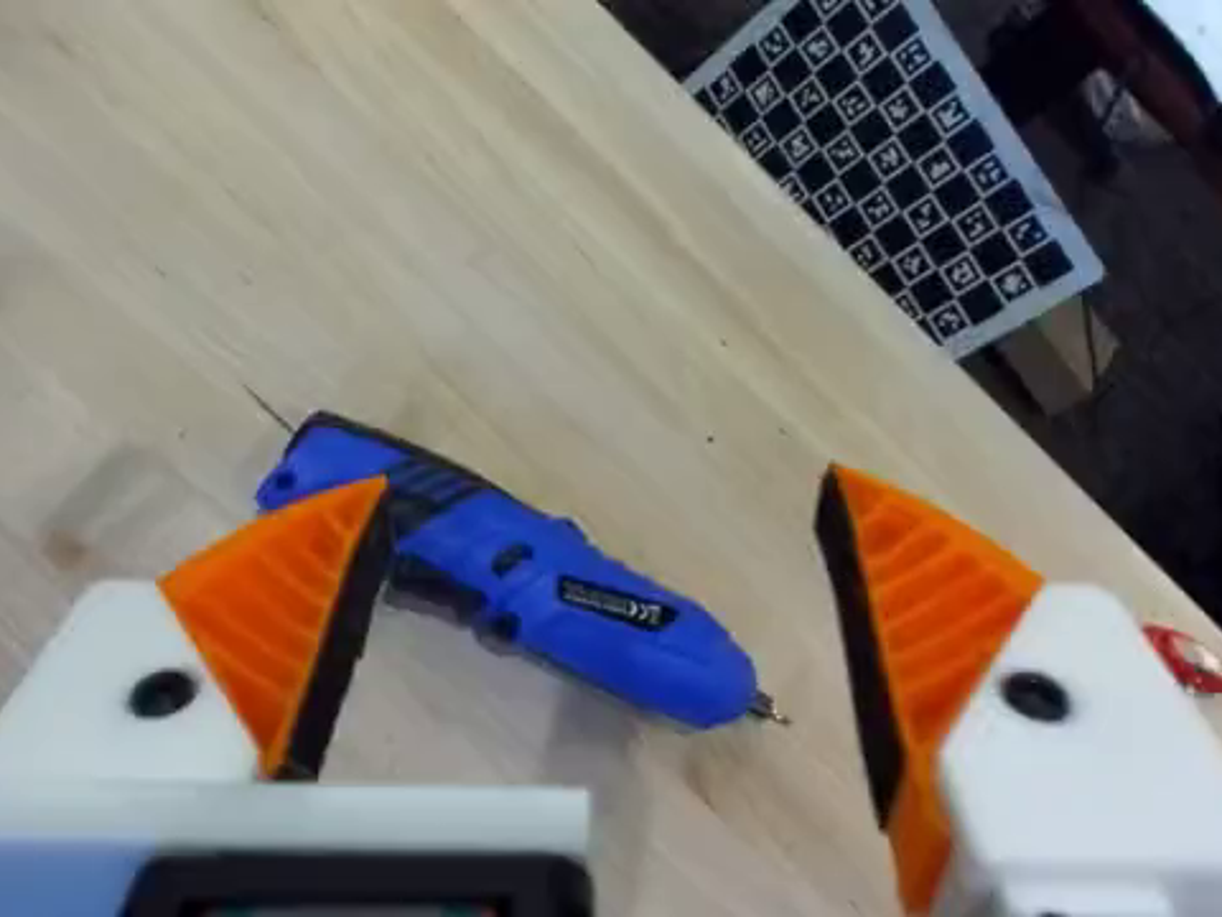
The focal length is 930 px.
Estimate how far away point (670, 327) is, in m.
0.470
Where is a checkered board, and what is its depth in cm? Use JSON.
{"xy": [887, 156], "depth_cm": 142.0}
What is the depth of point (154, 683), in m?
0.151
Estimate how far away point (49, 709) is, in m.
0.144
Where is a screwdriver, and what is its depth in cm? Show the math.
Pixel: (510, 584)
Edge pixels: (502, 642), (562, 521)
Apparent size = sqrt((562 - 502)**2 + (642 - 521)**2) = 135 px
Real size ~ 5.0 cm
Distance = focal length * real size / apparent size = 930 * 5.0 / 135 = 34.4 cm
